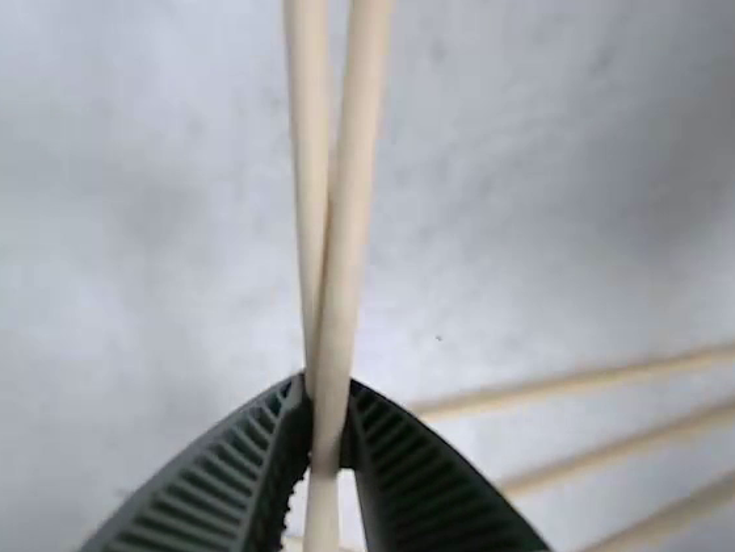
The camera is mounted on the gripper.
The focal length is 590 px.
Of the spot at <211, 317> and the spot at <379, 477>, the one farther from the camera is the spot at <211, 317>.
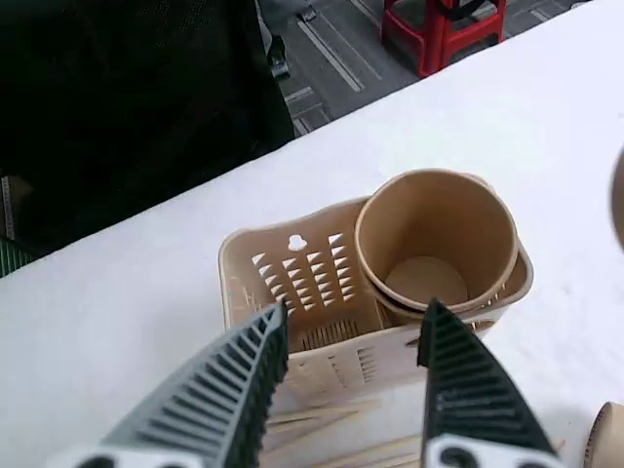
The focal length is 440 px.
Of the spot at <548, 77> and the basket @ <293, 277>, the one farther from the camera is the spot at <548, 77>.
